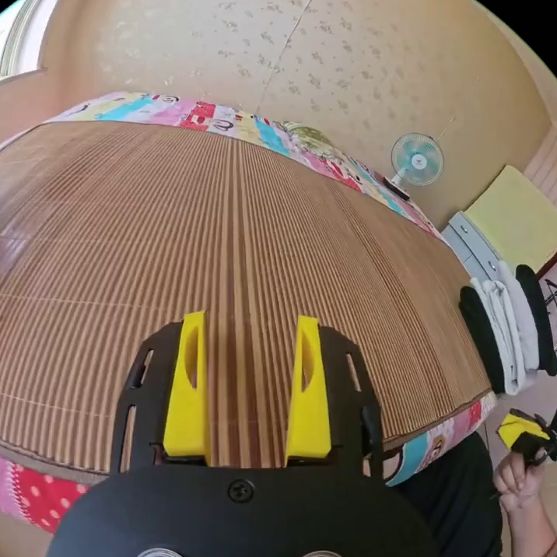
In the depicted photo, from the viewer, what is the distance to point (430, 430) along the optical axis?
0.283 m

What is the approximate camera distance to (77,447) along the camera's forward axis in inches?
3.78

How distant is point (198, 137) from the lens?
2.279ft

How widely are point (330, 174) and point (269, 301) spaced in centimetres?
96.3

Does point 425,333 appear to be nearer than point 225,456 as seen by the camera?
No

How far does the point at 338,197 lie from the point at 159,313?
31.05 inches

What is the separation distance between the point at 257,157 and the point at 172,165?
0.352m

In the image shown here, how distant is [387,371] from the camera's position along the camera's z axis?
0.326 metres

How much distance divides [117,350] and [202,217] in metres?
0.272

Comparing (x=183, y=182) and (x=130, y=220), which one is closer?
(x=130, y=220)

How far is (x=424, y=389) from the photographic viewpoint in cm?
34.3

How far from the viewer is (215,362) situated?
213 millimetres

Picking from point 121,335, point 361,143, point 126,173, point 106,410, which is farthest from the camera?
point 361,143

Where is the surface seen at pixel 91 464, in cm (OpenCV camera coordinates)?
(-15.5, 14.8, 9.3)

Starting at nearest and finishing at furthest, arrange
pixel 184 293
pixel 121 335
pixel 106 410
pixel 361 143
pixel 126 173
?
pixel 106 410 → pixel 121 335 → pixel 184 293 → pixel 126 173 → pixel 361 143

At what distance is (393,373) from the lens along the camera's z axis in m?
0.328

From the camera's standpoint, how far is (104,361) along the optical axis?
0.160m

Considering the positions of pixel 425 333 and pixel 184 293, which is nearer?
pixel 184 293

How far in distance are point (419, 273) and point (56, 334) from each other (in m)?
0.938

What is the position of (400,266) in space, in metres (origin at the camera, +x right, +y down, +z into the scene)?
(0.390, -0.050, 0.658)

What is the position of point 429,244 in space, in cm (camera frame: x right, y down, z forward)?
(84.3, -22.0, 109.2)

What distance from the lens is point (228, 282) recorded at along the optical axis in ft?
0.978

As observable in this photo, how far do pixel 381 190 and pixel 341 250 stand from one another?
3.831 feet
